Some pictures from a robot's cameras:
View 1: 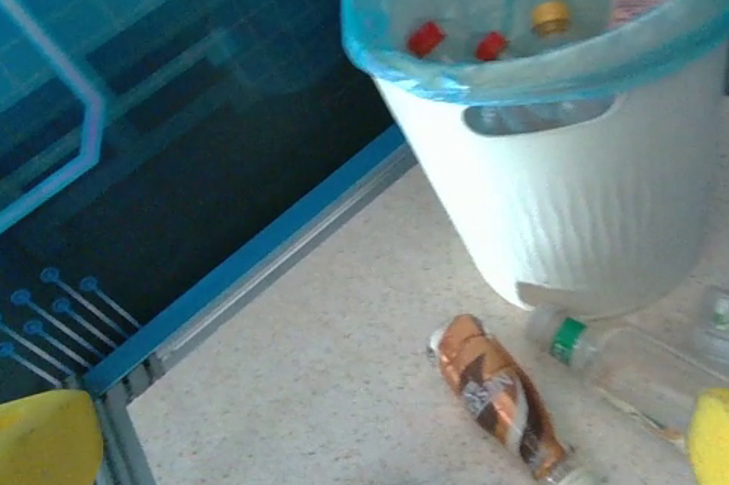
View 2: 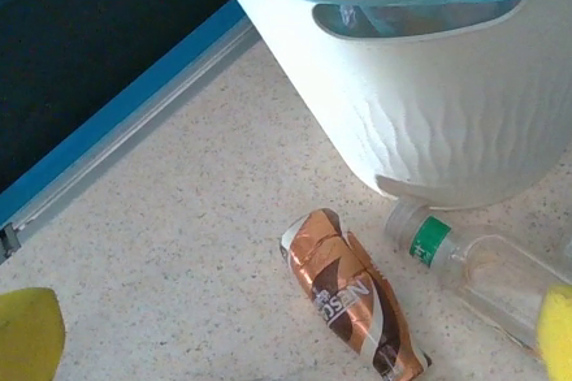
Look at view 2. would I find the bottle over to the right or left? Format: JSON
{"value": "right"}
